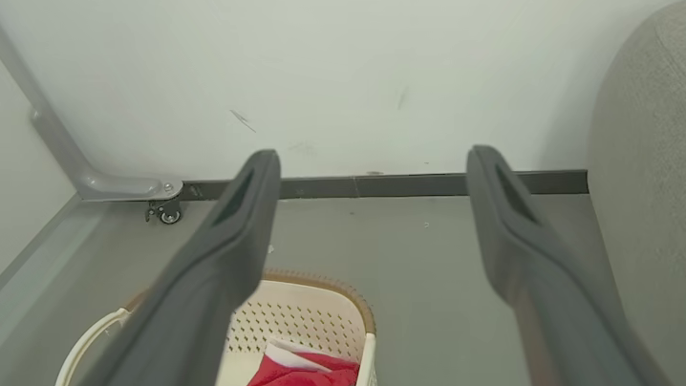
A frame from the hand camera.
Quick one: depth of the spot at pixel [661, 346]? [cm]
33.7 centimetres
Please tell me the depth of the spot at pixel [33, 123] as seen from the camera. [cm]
75.1 centimetres
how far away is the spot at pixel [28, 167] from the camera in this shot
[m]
0.747 metres
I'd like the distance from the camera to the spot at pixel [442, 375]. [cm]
56.1 centimetres
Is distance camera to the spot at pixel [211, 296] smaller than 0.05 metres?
no
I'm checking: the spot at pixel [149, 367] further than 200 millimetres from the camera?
no
